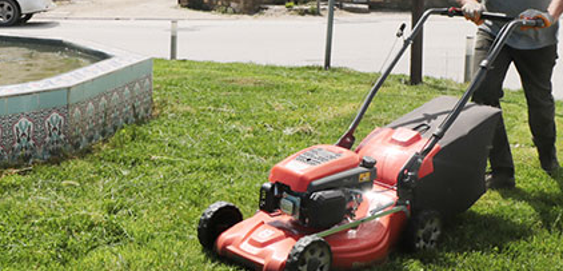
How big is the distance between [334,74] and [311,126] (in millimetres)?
3723

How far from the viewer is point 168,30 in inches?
694

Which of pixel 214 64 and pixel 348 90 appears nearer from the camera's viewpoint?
pixel 348 90

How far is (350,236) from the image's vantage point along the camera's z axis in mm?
4128

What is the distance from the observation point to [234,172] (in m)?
5.70

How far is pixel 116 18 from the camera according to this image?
70.1 feet

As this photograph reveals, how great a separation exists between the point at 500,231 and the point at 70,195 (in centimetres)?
232

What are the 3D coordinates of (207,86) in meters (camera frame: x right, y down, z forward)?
(-0.72, -0.48, 8.91)

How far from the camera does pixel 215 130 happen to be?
22.4ft

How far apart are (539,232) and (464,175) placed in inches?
20.1

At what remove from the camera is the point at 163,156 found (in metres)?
5.96

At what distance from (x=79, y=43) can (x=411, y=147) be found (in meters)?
4.57

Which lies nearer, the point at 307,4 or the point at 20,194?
the point at 20,194

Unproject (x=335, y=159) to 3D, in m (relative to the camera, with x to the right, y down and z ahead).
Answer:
(0.25, 0.11, 4.17)

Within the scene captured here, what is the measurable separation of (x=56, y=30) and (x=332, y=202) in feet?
46.8

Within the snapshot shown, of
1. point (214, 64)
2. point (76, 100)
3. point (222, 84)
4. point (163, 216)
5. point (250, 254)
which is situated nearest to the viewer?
point (250, 254)

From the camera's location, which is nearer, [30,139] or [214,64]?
[30,139]

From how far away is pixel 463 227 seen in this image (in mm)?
4740

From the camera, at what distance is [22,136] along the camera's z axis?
214 inches

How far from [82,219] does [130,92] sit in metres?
2.21

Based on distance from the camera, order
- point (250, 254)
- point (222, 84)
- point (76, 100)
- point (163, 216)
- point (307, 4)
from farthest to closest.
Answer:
point (307, 4) > point (222, 84) > point (76, 100) > point (163, 216) > point (250, 254)

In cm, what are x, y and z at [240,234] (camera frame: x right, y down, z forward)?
(-18, 45, 415)

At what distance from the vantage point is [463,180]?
15.1ft
